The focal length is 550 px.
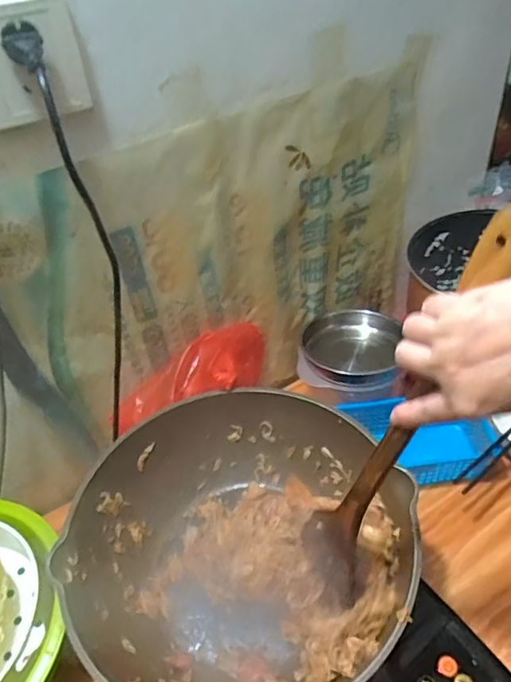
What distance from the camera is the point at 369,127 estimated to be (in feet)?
2.127

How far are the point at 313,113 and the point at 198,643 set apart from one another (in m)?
0.552

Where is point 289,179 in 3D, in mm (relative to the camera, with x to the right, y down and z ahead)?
(40, -187, 634)

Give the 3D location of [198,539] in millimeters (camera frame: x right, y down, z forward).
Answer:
(-61, 211, 576)

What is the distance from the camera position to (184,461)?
633 mm

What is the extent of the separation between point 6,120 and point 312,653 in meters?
0.517

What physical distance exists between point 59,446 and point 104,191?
0.322 m

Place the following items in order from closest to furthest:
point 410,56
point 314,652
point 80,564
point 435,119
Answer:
point 314,652 < point 80,564 < point 410,56 < point 435,119

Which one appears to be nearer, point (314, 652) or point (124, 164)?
point (314, 652)

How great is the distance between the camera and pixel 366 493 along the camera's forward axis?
43.0 centimetres

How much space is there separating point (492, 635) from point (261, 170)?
0.551m

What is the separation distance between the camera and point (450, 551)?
62.0 cm

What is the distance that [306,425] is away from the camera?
2.002 feet

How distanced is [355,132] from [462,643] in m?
0.550

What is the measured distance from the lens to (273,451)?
0.633 m

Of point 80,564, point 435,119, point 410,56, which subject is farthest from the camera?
point 435,119

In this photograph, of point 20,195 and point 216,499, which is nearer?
point 20,195

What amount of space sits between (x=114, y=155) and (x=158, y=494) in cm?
36.7

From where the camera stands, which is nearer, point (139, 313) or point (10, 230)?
point (10, 230)

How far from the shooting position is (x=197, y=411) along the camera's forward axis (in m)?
0.626

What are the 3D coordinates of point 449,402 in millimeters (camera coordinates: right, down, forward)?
(116, 37, 323)

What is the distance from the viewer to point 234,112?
55.5cm

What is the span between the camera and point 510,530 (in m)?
0.632
